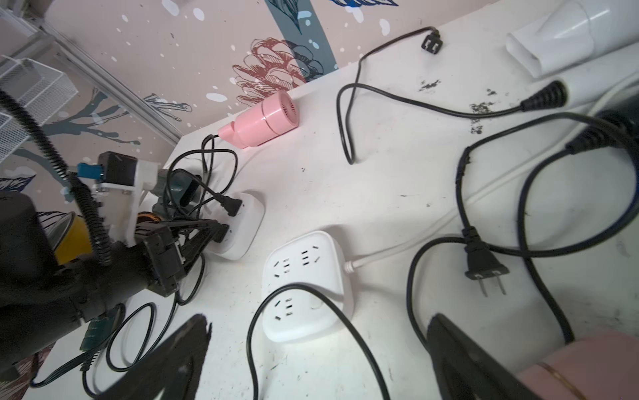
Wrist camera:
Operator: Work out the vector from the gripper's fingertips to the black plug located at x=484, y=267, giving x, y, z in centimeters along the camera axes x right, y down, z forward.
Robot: [13.2, 0.1, 8.2]
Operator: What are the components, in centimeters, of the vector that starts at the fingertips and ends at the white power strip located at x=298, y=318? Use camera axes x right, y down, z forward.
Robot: [-1.9, 5.9, 12.3]
